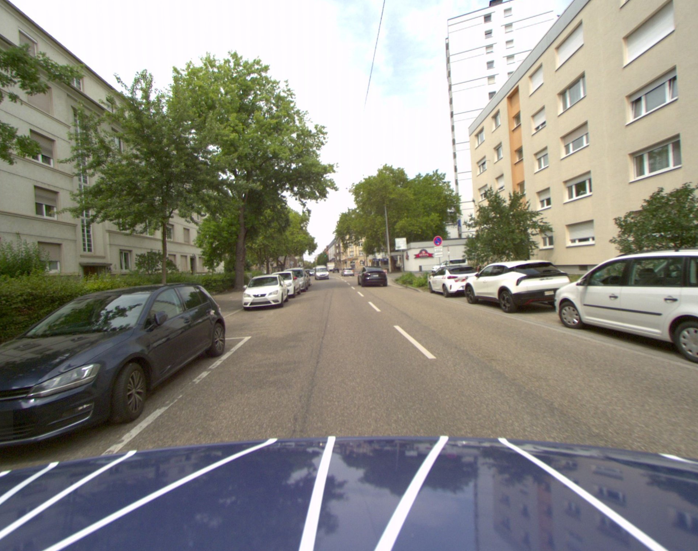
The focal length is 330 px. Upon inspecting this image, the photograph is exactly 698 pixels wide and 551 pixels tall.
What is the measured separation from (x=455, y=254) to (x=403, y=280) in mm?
23896

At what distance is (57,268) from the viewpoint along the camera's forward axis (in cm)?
1816

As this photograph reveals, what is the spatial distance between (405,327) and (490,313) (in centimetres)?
333

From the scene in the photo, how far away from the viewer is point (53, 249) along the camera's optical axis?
17.9m

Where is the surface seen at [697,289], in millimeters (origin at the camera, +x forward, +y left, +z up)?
(4943, -4875, -199)

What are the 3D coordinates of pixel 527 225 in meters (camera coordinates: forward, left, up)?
(22.10, -11.44, 3.23)

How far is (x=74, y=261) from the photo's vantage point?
1918 centimetres

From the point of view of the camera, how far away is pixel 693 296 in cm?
496

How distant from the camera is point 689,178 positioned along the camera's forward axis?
1381 centimetres

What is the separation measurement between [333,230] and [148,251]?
39853mm

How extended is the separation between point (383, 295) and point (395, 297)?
0.96m

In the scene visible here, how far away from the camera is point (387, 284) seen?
24.4m

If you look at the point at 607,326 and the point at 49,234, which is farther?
the point at 49,234

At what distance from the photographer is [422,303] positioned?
13.1 meters

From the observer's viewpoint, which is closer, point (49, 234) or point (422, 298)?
point (422, 298)

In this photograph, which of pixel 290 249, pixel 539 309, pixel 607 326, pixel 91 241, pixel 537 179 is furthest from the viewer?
pixel 290 249

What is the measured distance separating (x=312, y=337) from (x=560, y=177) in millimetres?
21271

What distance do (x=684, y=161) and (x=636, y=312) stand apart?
1279 centimetres

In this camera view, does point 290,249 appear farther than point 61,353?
Yes

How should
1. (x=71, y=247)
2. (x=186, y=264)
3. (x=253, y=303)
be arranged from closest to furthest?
1. (x=253, y=303)
2. (x=71, y=247)
3. (x=186, y=264)

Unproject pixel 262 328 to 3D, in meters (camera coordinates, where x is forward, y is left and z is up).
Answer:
(9.76, 2.59, -1.56)

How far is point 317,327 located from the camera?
9.32m

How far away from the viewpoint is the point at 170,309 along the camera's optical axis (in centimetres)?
493
